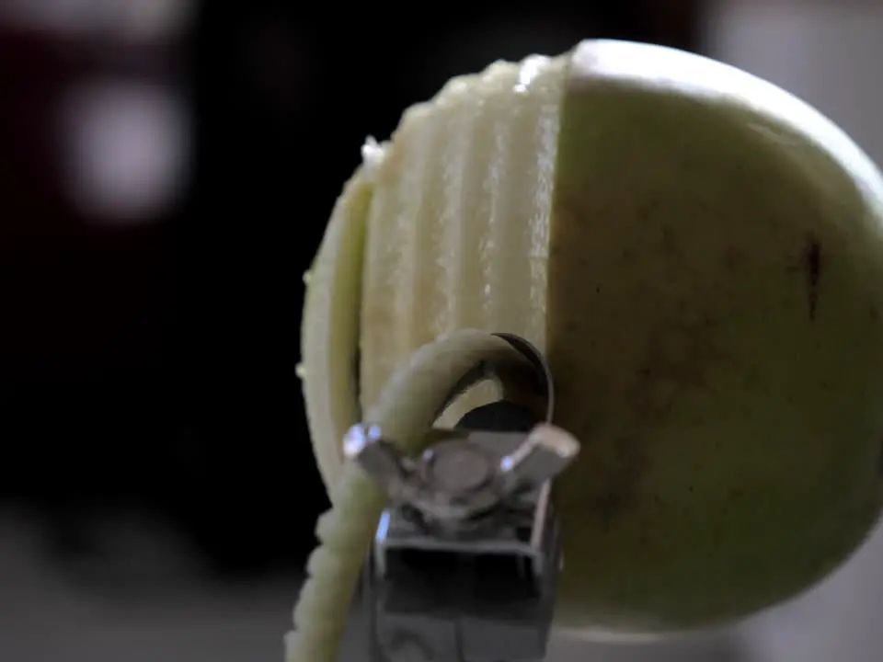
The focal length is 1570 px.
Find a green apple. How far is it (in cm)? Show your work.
Location: (643, 314)
Endpoints: (412, 108), (874, 522)
Span in the image = √((874 − 412)² + (522 − 108)²) = 620 px
Real span ≈ 8.0 cm
Depth = focal length × real span / span in the image = 1570 × 8.0 / 620 = 20.3 cm
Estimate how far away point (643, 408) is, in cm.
19.8
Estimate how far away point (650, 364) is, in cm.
19.8
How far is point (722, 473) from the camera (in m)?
0.200
